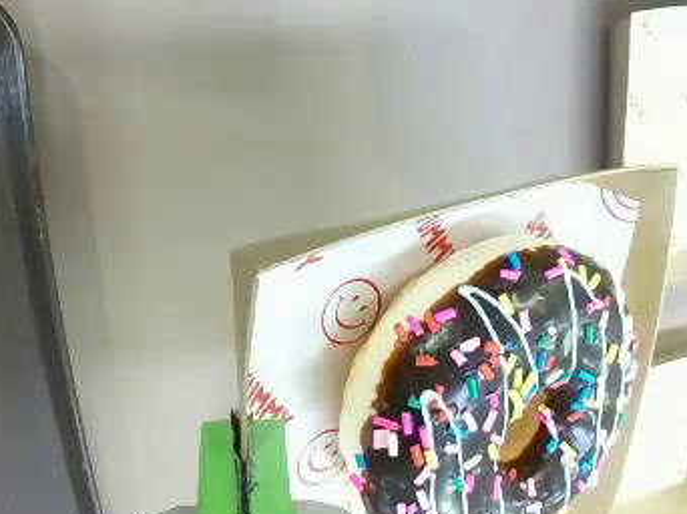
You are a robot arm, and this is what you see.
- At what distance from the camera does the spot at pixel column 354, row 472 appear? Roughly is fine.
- 17 centimetres
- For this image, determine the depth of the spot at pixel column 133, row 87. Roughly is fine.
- 31 centimetres
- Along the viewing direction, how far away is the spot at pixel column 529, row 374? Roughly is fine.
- 18 centimetres
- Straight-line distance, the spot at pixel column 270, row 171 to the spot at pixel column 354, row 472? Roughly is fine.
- 19 centimetres
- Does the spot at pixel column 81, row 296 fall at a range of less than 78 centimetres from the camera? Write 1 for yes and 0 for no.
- 1
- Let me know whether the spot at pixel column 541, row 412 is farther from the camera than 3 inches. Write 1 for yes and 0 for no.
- 1
